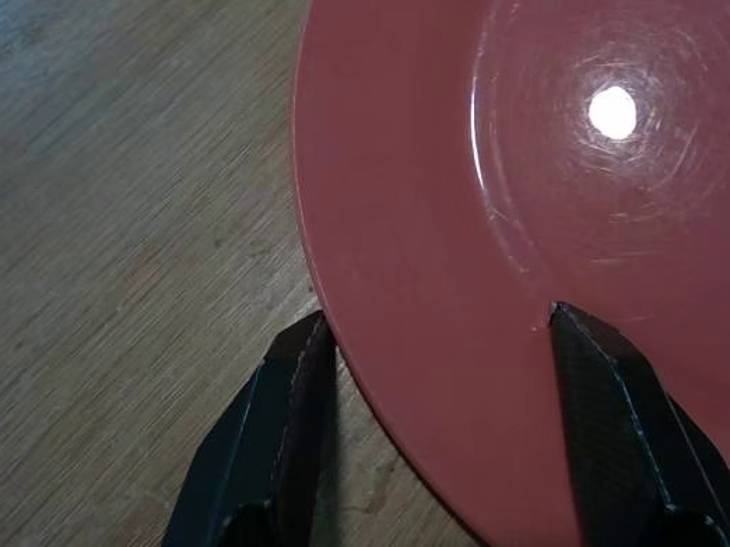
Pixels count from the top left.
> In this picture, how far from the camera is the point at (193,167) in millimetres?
112 mm.
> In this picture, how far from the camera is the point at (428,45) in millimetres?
112 mm.
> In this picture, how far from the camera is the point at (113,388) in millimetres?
103 mm.
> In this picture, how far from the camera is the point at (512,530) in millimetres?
86 mm.
